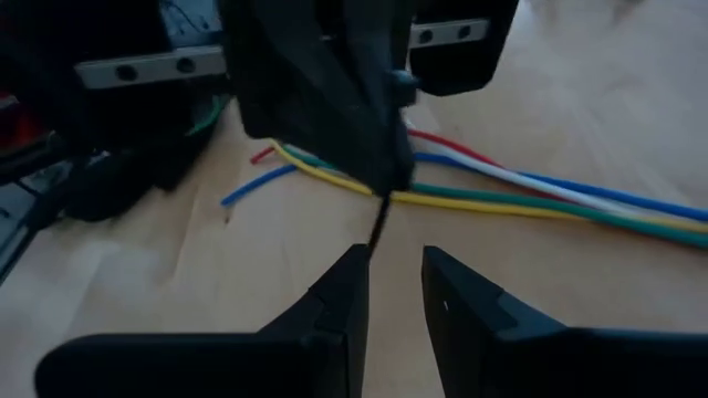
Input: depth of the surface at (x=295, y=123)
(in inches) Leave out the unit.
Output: 6
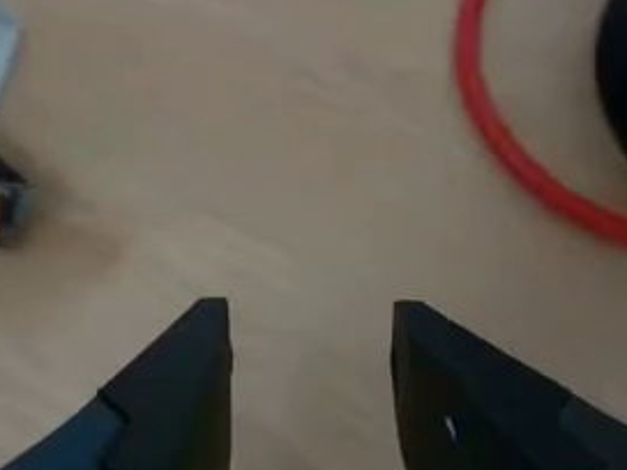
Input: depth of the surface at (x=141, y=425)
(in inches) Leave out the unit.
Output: 3
